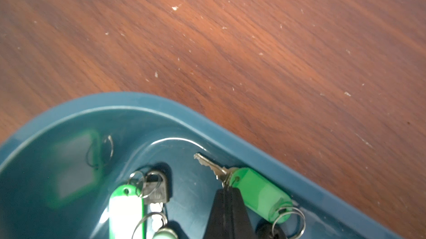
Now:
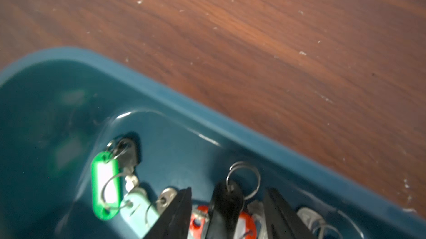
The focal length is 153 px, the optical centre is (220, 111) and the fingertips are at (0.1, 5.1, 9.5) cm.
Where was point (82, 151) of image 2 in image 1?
[98, 181]
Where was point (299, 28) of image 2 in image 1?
[346, 68]
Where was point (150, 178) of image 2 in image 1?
[180, 216]
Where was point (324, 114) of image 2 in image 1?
[364, 157]
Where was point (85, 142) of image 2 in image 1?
[105, 173]
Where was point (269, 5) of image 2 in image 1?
[318, 39]
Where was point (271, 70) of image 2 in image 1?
[316, 107]
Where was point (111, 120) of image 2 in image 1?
[137, 148]
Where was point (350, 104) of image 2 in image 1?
[386, 150]
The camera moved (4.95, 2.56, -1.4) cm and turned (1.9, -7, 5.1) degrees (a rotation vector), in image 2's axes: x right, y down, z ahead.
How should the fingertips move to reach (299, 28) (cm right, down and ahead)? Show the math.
In image 1: (346, 68)
Lens distortion: small
Without the rotation = (346, 68) rotated by (-1.9, 7, -5.1) degrees = (375, 56)
Disparity in x = 375 - 299 = 76 px
Pixels from centre = 375 - 220 = 155 px
Depth = (focal length · move right - pixels from centre · move ahead) / disparity = (153 · 4.95 - 155 · (-1.4)) / 76 = (757.35 - (-217)) / 76 = 974.35 / 76 = 12.8 cm
Right of the camera ≈ 6.6 cm
Down from the camera ≈ -6.5 cm
Offset = (right, down, depth) - fingertips = (6.6, -6.5, 12.8) - (0.1, 5.1, 9.5) = (6.5, -11.6, 3.3) cm
Between the fingers? no
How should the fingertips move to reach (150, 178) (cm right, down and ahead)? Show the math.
In image 1: (180, 216)
Lens distortion: small
Without the rotation = (180, 216) rotated by (-1.9, 7, -5.1) degrees = (208, 224)
Disparity in x = 208 - 150 = 58 px
Pixels from centre = 208 - 220 = -12 px
Depth = (focal length · move right - pixels from centre · move ahead) / disparity = (153 · 4.95 - (-12) · (-1.4)) / 58 = (757.35 - 16.8) / 58 = 740.55 / 58 = 12.8 cm
Right of the camera ≈ -5.9 cm
Down from the camera ≈ 5.3 cm
Offset = (right, down, depth) - fingertips = (-5.9, 5.3, 12.8) - (0.1, 5.1, 9.5) = (-6.0, 0.2, 3.3) cm
Between the fingers? no
